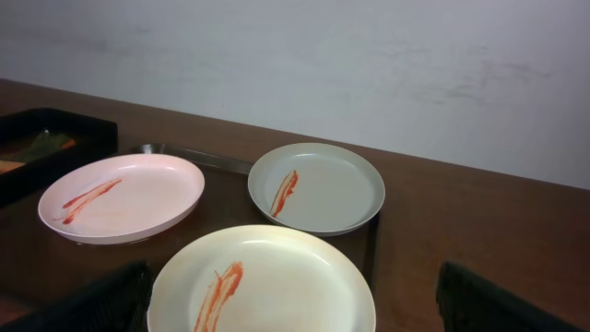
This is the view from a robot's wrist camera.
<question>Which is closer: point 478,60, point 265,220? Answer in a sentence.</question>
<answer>The nearer to the camera, of point 478,60 and point 265,220, is point 265,220.</answer>
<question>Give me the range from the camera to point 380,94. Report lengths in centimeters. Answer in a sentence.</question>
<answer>The z-distance from the camera to point 380,94 is 56.0 centimetres.</answer>
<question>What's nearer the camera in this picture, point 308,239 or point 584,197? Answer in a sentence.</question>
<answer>Measured from the camera, the closer of point 308,239 and point 584,197 is point 308,239.</answer>
